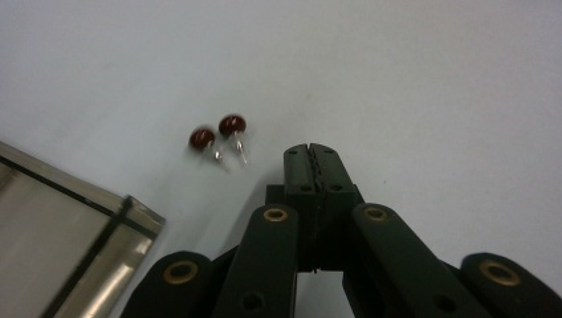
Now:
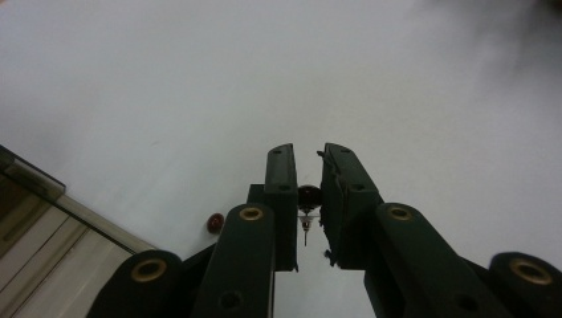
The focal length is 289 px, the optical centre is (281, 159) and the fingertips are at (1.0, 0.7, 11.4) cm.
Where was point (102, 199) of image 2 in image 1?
[37, 136]
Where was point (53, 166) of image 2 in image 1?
out of view
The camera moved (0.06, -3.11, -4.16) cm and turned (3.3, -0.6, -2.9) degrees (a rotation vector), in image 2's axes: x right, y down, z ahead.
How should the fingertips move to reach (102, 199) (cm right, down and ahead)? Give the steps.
In image 1: (37, 136)
Lens distortion: small
Corrected for the turn = (37, 136) rotated by (-3.3, 0.6, 2.9) degrees = (44, 141)
Disparity in x = 44 - 102 = -58 px
Pixels from centre = 44 - 281 = -237 px
Depth = (focal length × move right - pixels from centre × move ahead) / disparity = (289 × 0.06 - (-237) × (-4.16)) / (-58) = (17.34 - 985.92) / (-58) = -968.58 / (-58) = 16.7 cm
Right of the camera = (x - centre x) × depth / focal length = (102 - 281) × 16.7 / 289 = -10.3 cm
Down from the camera = (y - centre y) × depth / focal length = (199 - 159) × 16.7 / 289 = 2.3 cm
From the fingertips = (right, down, depth) - fingertips = (-10.3, 2.3, 16.7) - (1.0, 0.7, 11.4) = (-11.3, 1.6, 5.3) cm
If I closed now, would that point be between the fingertips? no
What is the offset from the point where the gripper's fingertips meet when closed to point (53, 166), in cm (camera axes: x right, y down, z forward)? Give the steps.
In image 1: out of view, so can't triangulate
Estimated depth ≈ 17.6 cm
Right of the camera = (x - centre x) × depth / focal length = (53 - 281) × 17.6 / 289 = -13.9 cm
Down from the camera = (y - centre y) × depth / focal length = (166 - 159) × 17.6 / 289 = 0.4 cm
From the fingertips = (right, down, depth) - fingertips = (-13.9, 0.4, 17.6) - (1.0, 0.7, 11.4) = (-14.9, -0.3, 6.2) cm
If I closed now, would that point be between the fingertips? no
